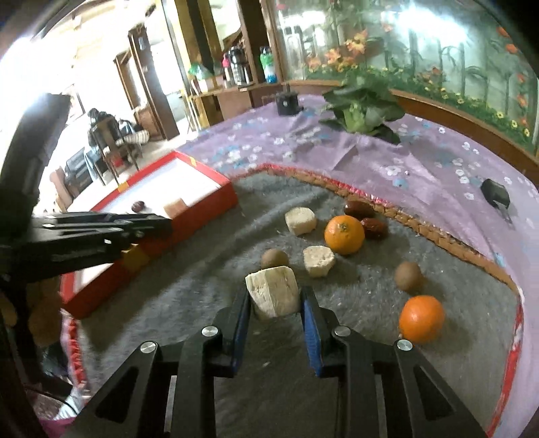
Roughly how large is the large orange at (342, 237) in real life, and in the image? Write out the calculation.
Actual size ≈ 3.2 cm
Edge pixels: (337, 253), (351, 216)
Apparent size = √((351 - 337)² + (253 - 216)²) = 40 px
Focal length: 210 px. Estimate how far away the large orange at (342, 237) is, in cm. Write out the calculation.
Distance from the camera = focal length × actual size / apparent size = 210 × 3.2 / 40 = 16.8 cm
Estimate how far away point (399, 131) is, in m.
0.344
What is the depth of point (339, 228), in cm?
16.0
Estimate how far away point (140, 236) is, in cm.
13.2
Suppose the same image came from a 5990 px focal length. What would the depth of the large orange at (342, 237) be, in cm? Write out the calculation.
Distance from the camera = focal length × actual size / apparent size = 5990 × 3.2 / 40 = 479.2 cm
